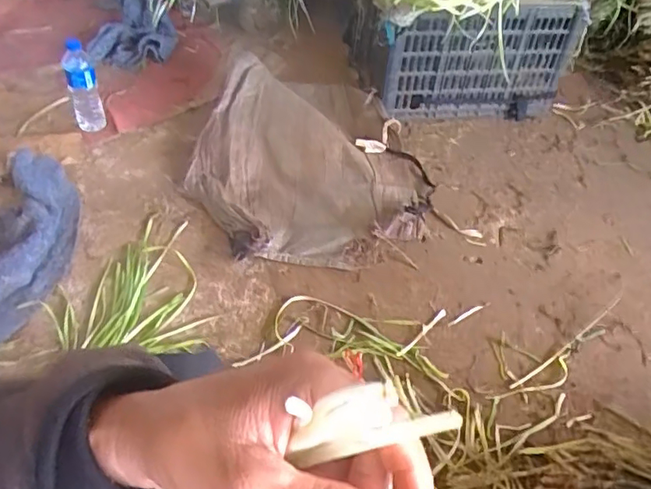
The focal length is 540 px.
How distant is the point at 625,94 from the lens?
1.58m

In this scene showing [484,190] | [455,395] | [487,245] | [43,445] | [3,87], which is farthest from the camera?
[3,87]

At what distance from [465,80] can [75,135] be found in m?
0.95

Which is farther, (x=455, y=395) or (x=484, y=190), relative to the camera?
(x=484, y=190)

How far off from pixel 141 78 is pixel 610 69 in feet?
4.71

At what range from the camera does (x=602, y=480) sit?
687 mm

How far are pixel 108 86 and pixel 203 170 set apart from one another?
1.461ft

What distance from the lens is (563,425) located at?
0.83 metres

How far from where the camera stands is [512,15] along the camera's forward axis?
1.27m

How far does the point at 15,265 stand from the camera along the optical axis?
0.95 meters

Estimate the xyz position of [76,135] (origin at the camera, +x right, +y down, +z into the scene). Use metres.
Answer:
(-0.585, -0.257, 1.273)

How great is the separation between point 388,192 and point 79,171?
682 mm

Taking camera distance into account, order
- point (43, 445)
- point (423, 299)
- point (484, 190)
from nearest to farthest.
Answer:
point (43, 445), point (423, 299), point (484, 190)

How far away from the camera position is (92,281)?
97.4 centimetres

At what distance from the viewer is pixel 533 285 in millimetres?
1034

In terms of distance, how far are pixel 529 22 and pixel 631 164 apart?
445 mm

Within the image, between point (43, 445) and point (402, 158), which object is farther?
point (402, 158)

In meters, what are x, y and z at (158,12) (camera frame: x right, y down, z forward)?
(-0.471, -0.655, 1.525)

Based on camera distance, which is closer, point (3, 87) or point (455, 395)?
point (455, 395)

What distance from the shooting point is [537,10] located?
1280 millimetres

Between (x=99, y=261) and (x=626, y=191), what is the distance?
1.17m

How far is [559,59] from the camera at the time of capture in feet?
4.69

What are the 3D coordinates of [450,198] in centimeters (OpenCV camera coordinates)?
(28.2, -10.3, 122.2)
